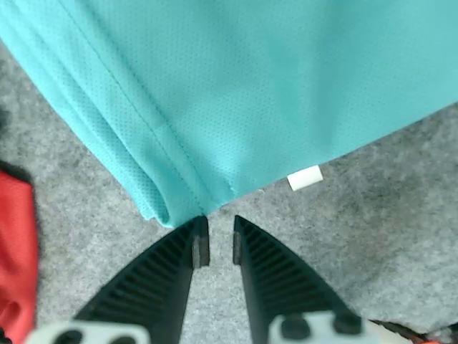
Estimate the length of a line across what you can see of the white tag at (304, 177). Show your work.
True span ~ 1.4 cm
Endpoints: (289, 184), (321, 171)
Span in pixels = sqrt((321 - 289)**2 + (184 - 171)**2) = 35 px
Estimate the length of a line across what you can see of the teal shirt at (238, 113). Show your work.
True span ~ 14.0 cm
Endpoints: (58, 113), (431, 113)
Span in pixels = 431 - 58 = 373 px
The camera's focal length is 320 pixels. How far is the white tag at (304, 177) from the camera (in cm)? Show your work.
Distance = focal length * true span / span in pixels = 320 * 1.4 / 35 = 12.8 cm
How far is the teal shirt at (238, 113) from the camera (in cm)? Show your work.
Distance = focal length * true span / span in pixels = 320 * 14.0 / 373 = 12.0 cm
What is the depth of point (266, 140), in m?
0.131
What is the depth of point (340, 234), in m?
0.161
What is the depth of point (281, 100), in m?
0.126
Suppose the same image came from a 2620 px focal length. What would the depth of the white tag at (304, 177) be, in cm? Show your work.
Distance = focal length * true span / span in pixels = 2620 * 1.4 / 35 = 104.8 cm
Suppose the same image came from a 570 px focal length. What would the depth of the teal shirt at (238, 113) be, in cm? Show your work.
Distance = focal length * true span / span in pixels = 570 * 14.0 / 373 = 21.4 cm
